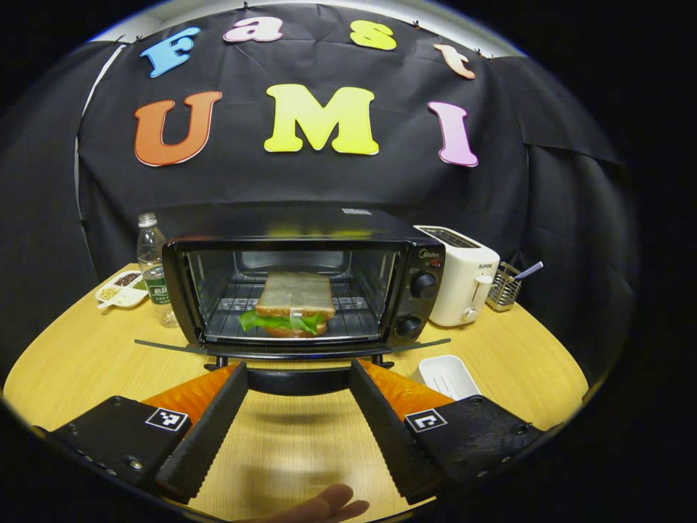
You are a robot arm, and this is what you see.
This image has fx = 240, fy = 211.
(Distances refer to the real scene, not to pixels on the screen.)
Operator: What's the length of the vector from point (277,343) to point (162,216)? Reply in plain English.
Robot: It comes to 58.7 cm.
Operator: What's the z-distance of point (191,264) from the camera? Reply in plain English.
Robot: Roughly 22.3 cm from the viewpoint.
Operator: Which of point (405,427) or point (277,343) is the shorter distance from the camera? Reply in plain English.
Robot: Going with point (405,427).
